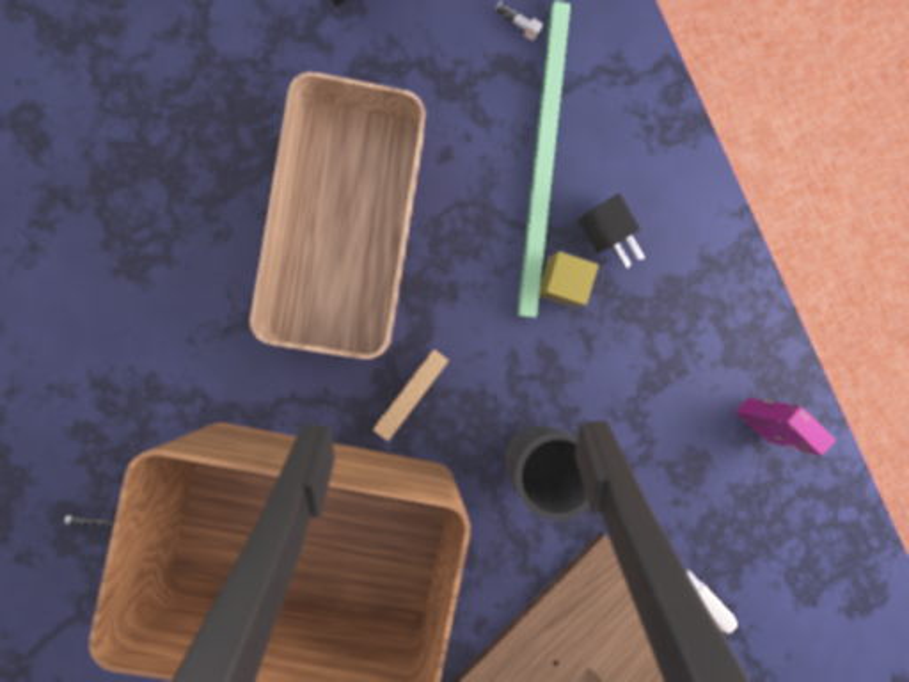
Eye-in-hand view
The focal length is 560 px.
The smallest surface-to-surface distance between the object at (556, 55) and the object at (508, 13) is 6 millimetres.
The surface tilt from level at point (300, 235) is 0°.
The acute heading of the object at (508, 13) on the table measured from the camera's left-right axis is 30°.
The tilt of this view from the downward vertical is 5°.
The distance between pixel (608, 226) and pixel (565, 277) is 47 millimetres.
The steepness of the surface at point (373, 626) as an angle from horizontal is 90°.
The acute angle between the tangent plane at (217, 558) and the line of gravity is 90°.
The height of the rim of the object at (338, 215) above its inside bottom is 42 millimetres.
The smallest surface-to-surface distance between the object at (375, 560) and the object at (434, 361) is 12 millimetres.
